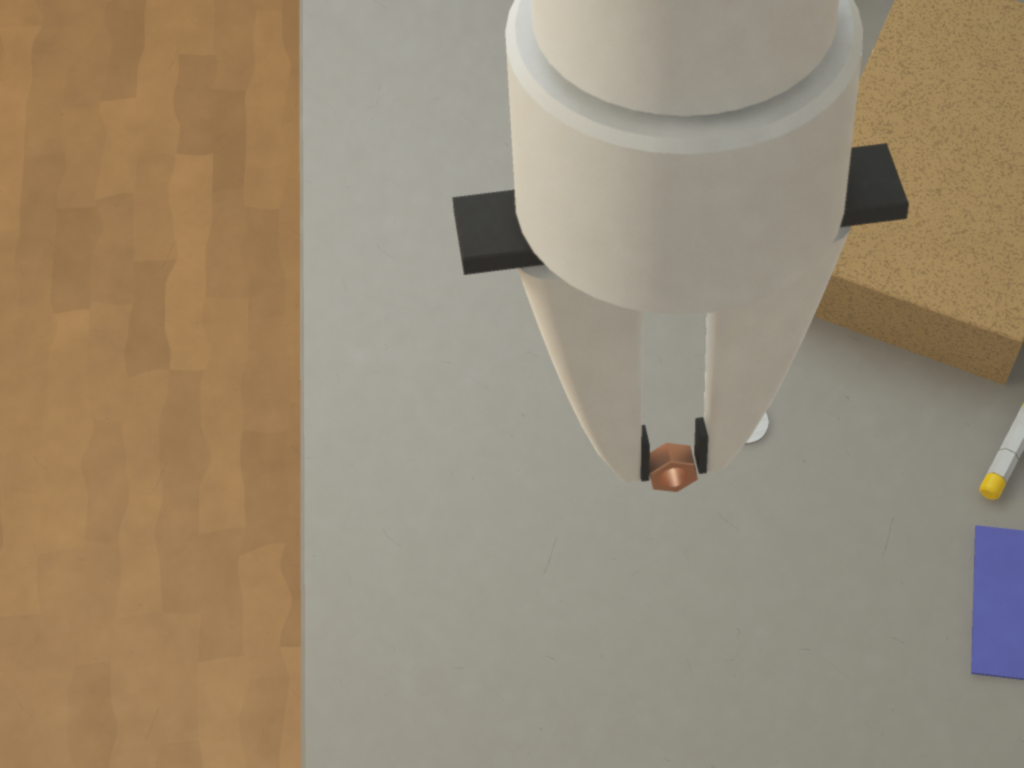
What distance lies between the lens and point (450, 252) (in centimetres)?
98.2

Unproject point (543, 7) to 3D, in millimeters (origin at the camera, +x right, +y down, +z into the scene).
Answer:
(7, -78, 427)

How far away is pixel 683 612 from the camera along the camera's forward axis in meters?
0.90

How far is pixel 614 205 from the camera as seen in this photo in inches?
17.32

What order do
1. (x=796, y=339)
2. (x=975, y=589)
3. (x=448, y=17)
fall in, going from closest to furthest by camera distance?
(x=796, y=339) → (x=975, y=589) → (x=448, y=17)

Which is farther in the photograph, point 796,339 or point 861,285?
point 861,285

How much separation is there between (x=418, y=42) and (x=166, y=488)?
78.3 centimetres

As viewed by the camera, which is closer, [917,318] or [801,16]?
[801,16]

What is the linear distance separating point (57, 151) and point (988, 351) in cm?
118.1

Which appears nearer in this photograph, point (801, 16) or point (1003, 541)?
point (801, 16)

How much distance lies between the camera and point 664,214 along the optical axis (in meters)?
0.44

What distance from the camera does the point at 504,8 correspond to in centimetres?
105.0

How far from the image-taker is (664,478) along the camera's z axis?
57.0 centimetres

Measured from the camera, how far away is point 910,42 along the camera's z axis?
98.4 centimetres

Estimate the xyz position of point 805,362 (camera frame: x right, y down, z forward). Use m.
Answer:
(0.136, -0.010, 0.951)

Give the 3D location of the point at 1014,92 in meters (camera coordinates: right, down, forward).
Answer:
(0.238, -0.138, 0.970)

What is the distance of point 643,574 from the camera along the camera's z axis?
90.3 cm

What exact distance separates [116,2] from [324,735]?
125.9 cm

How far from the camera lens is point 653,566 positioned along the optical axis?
0.91 m

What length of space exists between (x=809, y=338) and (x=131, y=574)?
88.9 centimetres

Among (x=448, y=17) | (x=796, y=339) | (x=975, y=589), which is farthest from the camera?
(x=448, y=17)

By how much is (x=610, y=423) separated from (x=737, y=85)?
0.456 feet

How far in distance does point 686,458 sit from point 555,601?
0.34 meters
